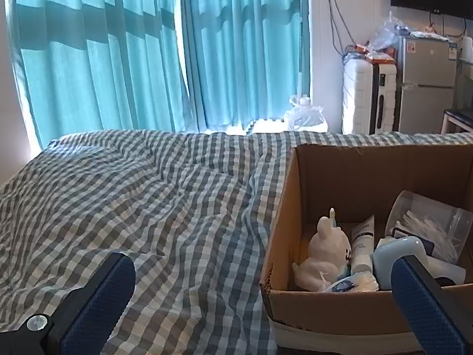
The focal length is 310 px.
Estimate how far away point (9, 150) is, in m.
0.573
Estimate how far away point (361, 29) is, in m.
1.953
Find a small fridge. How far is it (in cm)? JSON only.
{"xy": [428, 63], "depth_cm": 167.2}
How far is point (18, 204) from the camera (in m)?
0.387
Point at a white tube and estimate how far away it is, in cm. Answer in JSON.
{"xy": [363, 233], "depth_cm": 30.5}
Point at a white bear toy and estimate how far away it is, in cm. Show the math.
Pixel: (329, 247)
Opposite edges: (309, 243), (346, 266)
Size in pixels = sqrt((346 - 309)^2 + (266 - 243)^2) = 44 px
True size ≈ 3.8 cm
Depth = focal length * true size / size in pixels = 310 * 3.8 / 44 = 26.8 cm
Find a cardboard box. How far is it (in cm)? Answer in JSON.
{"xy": [360, 183], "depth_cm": 34.1}
